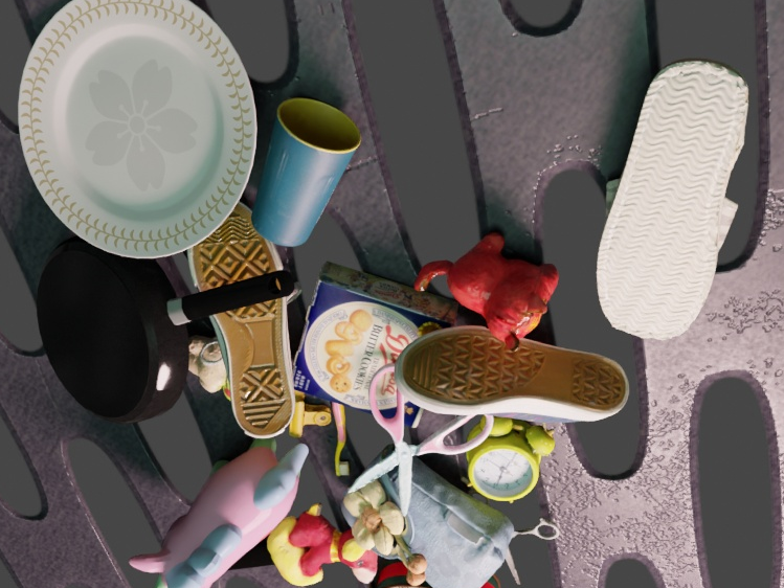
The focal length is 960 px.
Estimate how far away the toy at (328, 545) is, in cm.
116.2
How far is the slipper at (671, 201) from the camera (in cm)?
84.5
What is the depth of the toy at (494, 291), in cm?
90.4
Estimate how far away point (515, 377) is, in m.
0.917
